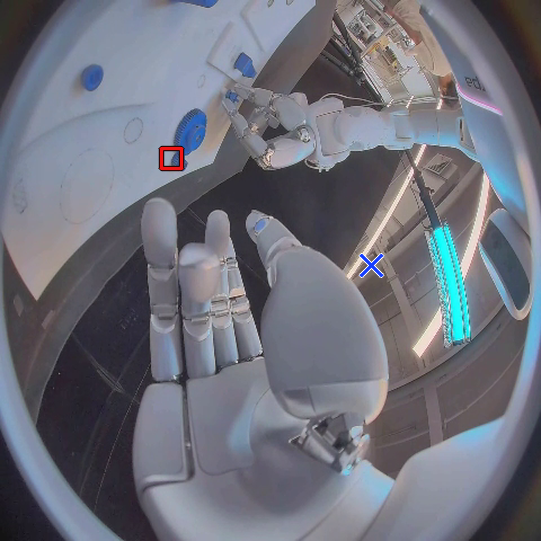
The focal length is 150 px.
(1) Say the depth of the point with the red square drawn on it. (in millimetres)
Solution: It's about 186 millimetres away.
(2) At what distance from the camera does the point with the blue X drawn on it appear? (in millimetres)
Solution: It's about 2318 millimetres away.
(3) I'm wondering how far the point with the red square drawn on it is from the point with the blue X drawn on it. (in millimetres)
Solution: Around 2955 millimetres.
